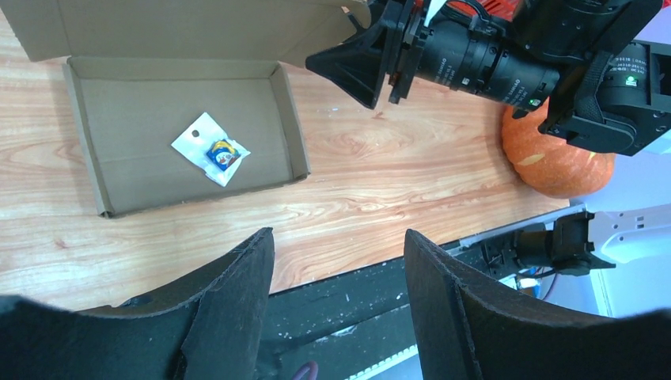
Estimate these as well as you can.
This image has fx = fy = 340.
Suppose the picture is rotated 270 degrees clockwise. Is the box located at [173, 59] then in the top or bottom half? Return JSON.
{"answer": "bottom"}
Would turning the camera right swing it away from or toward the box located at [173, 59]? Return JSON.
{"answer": "away from"}
